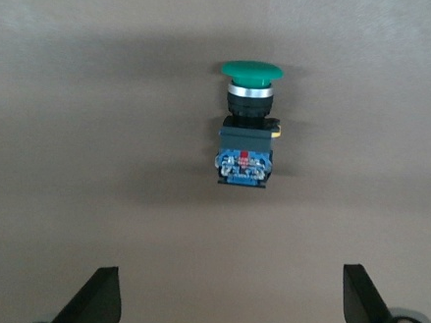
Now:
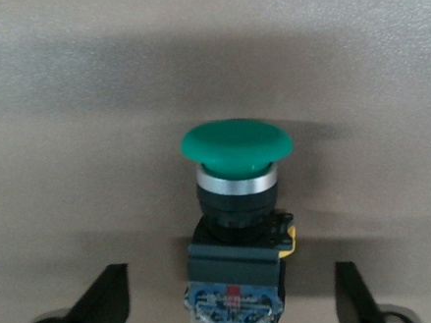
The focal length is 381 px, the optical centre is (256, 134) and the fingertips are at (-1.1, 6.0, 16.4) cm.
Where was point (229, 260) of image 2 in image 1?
[243, 136]
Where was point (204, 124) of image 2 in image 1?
[232, 61]
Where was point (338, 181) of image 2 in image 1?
[308, 103]
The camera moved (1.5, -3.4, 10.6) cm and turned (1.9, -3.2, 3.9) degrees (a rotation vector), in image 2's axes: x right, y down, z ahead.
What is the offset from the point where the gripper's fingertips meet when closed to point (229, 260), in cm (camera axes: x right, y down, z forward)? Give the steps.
Match in image 1: (243, 136)
Lens distortion: small
With the camera's turn undone = (243, 136) rotated by (-1.9, 3.2, -3.9) degrees = (265, 149)
Shift in y = 149 - 260 = -111 px
Pixels from centre = 149 - 134 = 15 px
Depth = (focal length * move down - pixels from centre * move ahead) / shift = (381 * (-3.4) - 15 * 10.6) / (-111) = (-1295.4 - 159) / (-111) = -1454.4 / (-111) = 13.1 cm
Right of the camera = (x - centre x) * depth / focal length = (229 - 256) * 13.1 / 381 = -0.9 cm
Down from the camera = (y - centre y) * depth / focal length = (260 - 134) * 13.1 / 381 = 4.3 cm
Offset = (right, down, depth) - fingertips = (-0.9, 4.3, 13.1) - (-1.1, 6.0, 16.4) = (0.2, -1.7, -3.3) cm
Between the fingers? no
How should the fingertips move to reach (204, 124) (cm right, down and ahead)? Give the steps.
Match in image 1: (232, 61)
Lens distortion: small
With the camera's turn undone = (232, 61) rotated by (-1.9, 3.2, -3.9) degrees = (249, 75)
Shift in y = 75 - 124 = -49 px
Pixels from centre = 75 - 134 = -59 px
Depth = (focal length * move down - pixels from centre * move ahead) / shift = (381 * (-3.4) - (-59) * 10.6) / (-49) = (-1295.4 - (-625.4)) / (-49) = -670 / (-49) = 13.7 cm
Right of the camera = (x - centre x) * depth / focal length = (204 - 256) * 13.7 / 381 = -1.9 cm
Down from the camera = (y - centre y) * depth / focal length = (124 - 134) * 13.7 / 381 = -0.4 cm
Offset = (right, down, depth) - fingertips = (-1.9, -0.4, 13.7) - (-1.1, 6.0, 16.4) = (-0.8, -6.4, -2.7) cm
Between the fingers? no
